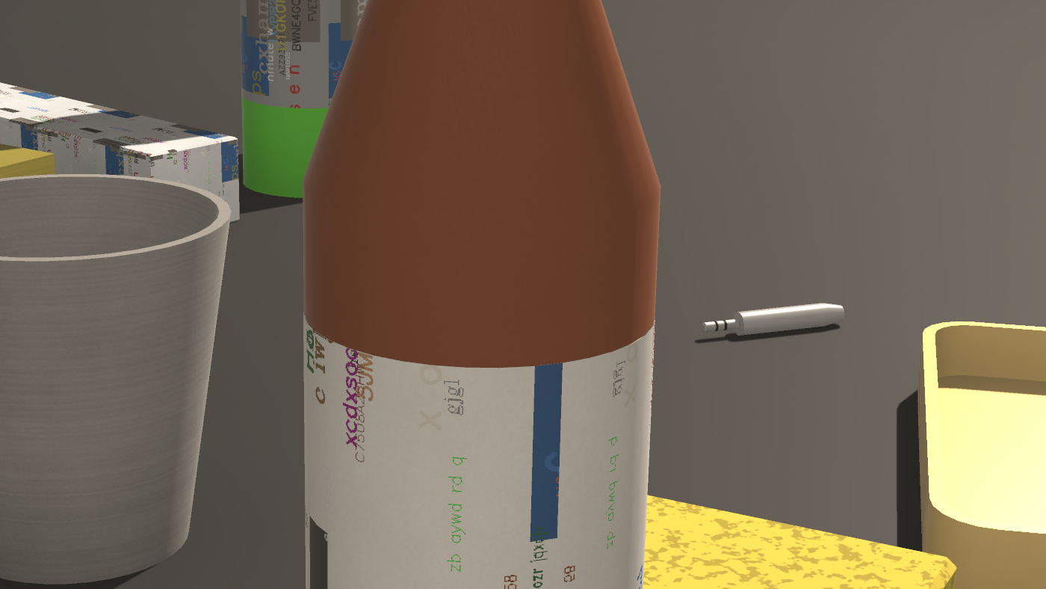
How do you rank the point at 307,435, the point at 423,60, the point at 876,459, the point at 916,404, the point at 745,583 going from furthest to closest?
the point at 916,404 > the point at 876,459 > the point at 745,583 > the point at 307,435 > the point at 423,60

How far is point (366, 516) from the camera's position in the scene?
327 mm

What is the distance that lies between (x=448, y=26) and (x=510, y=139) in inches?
0.79

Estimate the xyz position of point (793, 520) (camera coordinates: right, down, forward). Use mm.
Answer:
(74, 62, 548)

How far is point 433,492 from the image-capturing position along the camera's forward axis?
0.320m

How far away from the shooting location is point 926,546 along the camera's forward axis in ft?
1.690

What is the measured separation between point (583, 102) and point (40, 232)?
0.266 m

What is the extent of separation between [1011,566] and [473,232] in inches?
9.53

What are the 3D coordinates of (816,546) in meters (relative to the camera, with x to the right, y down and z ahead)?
(0.066, 0.057, 0.448)

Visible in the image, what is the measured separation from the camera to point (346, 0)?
85.6cm

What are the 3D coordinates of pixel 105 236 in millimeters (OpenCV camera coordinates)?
(-113, -16, 541)

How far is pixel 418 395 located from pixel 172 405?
0.193 m

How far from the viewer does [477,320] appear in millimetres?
311

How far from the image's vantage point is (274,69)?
861mm

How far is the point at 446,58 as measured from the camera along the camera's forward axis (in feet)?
1.012

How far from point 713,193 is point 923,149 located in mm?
154

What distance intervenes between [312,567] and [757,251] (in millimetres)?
488

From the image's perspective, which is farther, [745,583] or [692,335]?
[692,335]

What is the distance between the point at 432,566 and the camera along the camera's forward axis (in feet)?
1.063

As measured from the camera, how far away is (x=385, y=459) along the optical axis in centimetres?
32.2

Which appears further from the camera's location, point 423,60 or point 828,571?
point 828,571

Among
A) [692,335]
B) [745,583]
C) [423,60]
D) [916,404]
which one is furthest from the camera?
[692,335]
